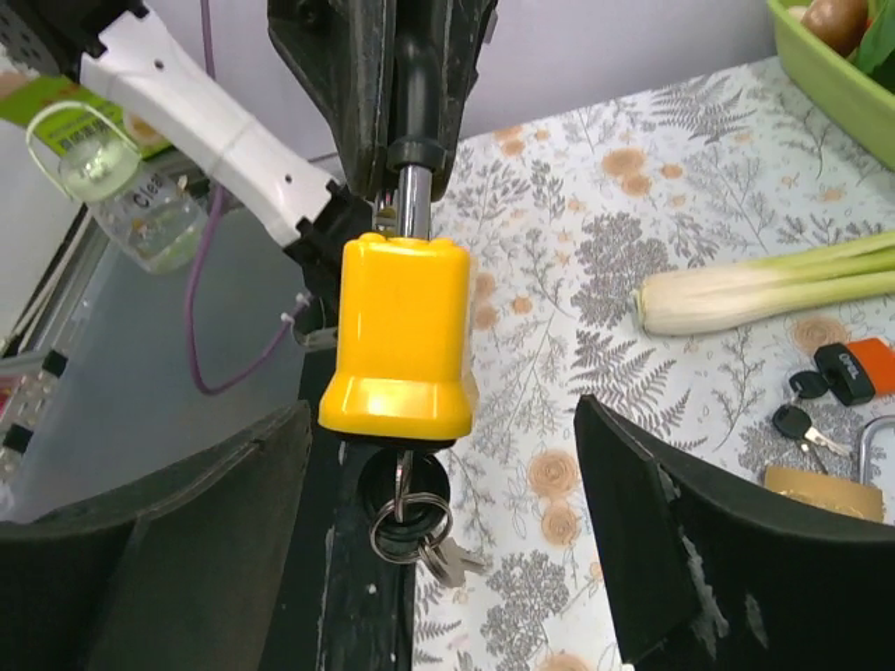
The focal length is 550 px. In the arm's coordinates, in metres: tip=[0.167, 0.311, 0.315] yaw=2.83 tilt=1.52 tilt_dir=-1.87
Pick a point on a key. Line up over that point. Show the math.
Key: at (790, 420)
Going straight down, the gripper lands at: (574, 617)
Error right in the image ≈ 0.172 m
Error up in the image ≈ 0.116 m
Image right, in the arm's axes = (cos(yaw), sin(yaw)) = (cos(2.83), sin(2.83)) = (-0.952, 0.307)
Image up, in the arm's axes = (-sin(yaw), cos(yaw)) = (-0.307, -0.952)
Move = error right * image right + error up * image up = 0.172 * (-0.952, 0.307) + 0.116 * (-0.307, -0.952) = (-0.199, -0.058) m
Goal = tip + move = (0.167, 0.311) + (-0.199, -0.058) = (-0.032, 0.253) m
Length of the move = sqrt((-0.199)^2 + (-0.058)^2) = 0.207 m
Lined up to begin with (within 0.02 m)? 0.207 >= 0.02, so no
